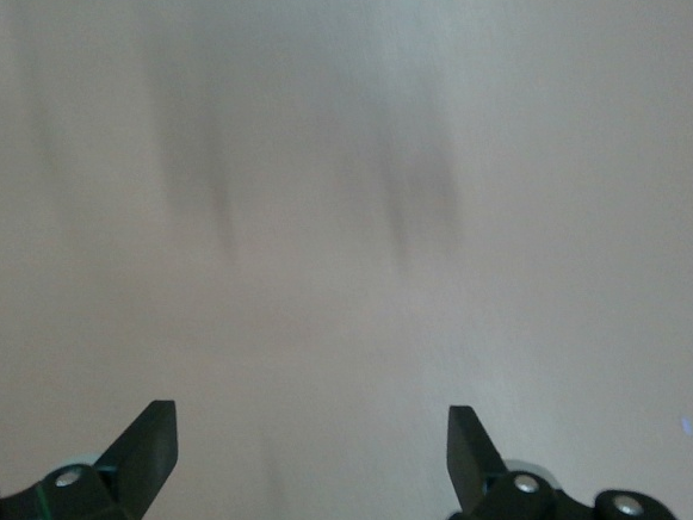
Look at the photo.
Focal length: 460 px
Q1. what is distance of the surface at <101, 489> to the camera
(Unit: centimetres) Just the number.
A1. 10.2

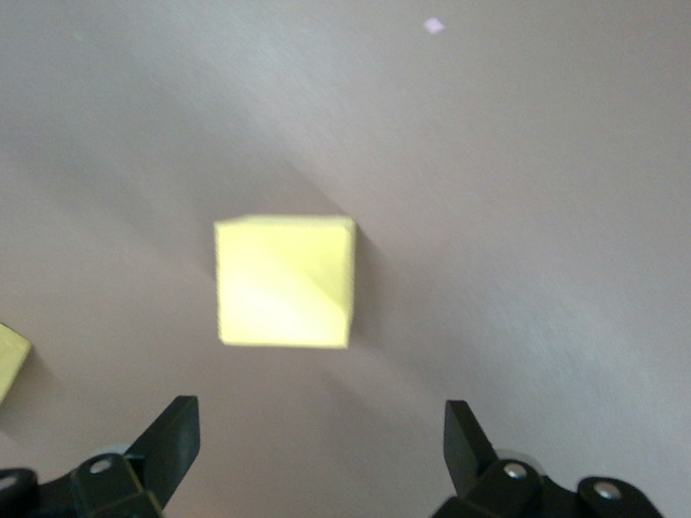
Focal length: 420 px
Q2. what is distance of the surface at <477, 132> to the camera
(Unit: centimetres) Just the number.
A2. 24.4

